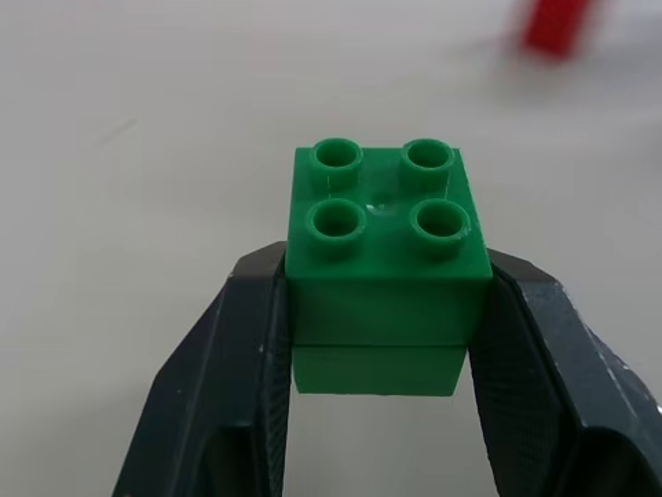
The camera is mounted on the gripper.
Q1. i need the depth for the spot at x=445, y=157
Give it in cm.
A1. ~9 cm.

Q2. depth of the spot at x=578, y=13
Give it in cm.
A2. ~26 cm.

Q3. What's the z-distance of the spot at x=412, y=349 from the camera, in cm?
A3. ~9 cm.

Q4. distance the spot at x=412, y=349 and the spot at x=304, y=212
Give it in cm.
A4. ~3 cm.

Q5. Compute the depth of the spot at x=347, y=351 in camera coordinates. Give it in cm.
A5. ~9 cm.

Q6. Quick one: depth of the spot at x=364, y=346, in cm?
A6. ~9 cm.

